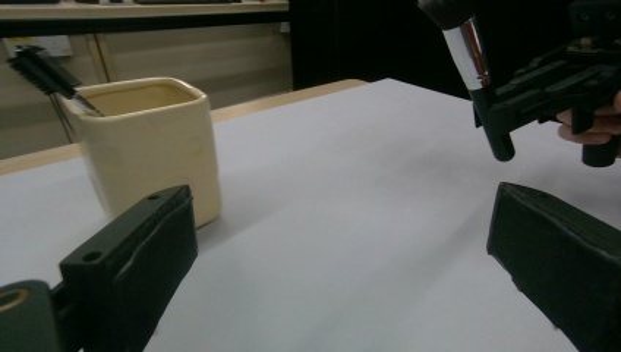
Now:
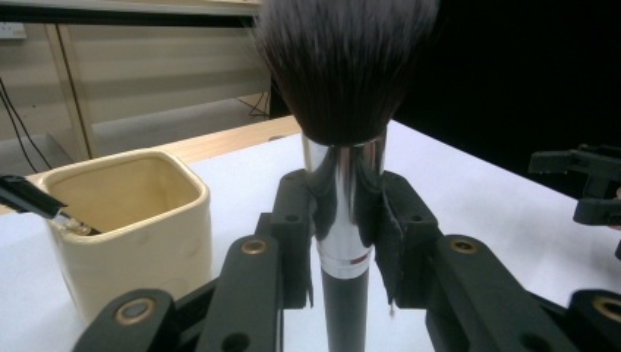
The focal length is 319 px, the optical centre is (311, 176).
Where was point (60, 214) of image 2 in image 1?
[79, 99]
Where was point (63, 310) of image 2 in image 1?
[99, 223]
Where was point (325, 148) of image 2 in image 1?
moved
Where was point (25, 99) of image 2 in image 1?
hidden
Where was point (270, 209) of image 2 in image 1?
[280, 152]
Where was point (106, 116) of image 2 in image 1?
hidden
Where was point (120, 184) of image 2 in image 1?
[136, 109]
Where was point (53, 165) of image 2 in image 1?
hidden
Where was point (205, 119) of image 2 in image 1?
hidden
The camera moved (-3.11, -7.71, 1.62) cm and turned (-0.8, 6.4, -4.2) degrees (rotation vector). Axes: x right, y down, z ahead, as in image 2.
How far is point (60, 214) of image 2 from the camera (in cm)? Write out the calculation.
Match in image 1: (79, 99)
Lens distortion: small
Without the rotation = (79, 99) rotated by (0.8, -6.4, 4.2) degrees = (26, 67)
Parallax in y = 67 - 214 = -147 px
Pixels from centre = 67 - 176 = -109 px
Depth = (focal length · move down - pixels from centre · move ahead) / parallax = (319 · (-7.71) - (-109) · 1.62) / (-147) = (-2459.49 - (-176.58)) / (-147) = -2282.91 / (-147) = 15.5 cm
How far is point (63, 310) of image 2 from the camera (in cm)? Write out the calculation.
Match in image 1: (99, 223)
Lens distortion: small
Without the rotation = (99, 223) rotated by (0.8, -6.4, 4.2) degrees = (41, 204)
Parallax in y = 204 - 310 = -106 px
Pixels from centre = 204 - 176 = 28 px
Depth = (focal length · move down - pixels from centre · move ahead) / parallax = (319 · (-7.71) - 28 · 1.62) / (-106) = (-2459.49 - 45.36) / (-106) = -2504.85 / (-106) = 23.6 cm
